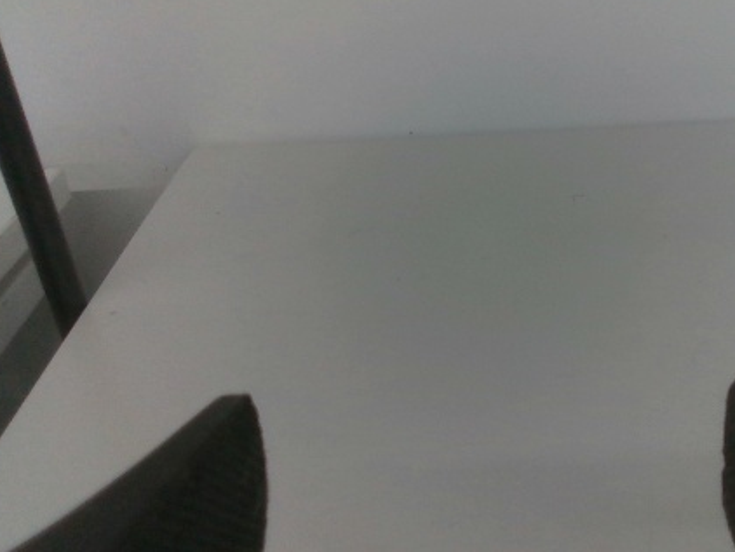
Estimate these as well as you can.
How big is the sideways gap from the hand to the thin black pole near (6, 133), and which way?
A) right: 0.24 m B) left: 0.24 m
B
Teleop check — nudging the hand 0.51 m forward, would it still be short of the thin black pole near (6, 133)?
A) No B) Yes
A
